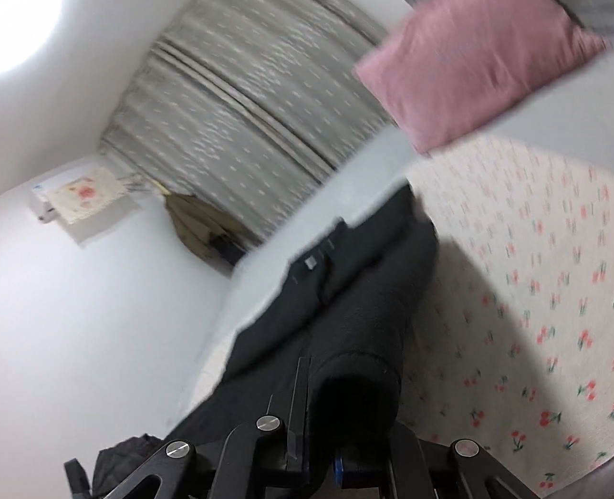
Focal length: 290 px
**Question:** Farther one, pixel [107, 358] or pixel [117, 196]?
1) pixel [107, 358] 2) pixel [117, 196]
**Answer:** 2) pixel [117, 196]

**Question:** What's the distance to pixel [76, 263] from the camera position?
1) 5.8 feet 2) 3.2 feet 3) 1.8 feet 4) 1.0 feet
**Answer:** 1) 5.8 feet

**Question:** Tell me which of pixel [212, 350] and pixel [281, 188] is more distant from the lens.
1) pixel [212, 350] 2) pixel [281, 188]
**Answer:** 2) pixel [281, 188]

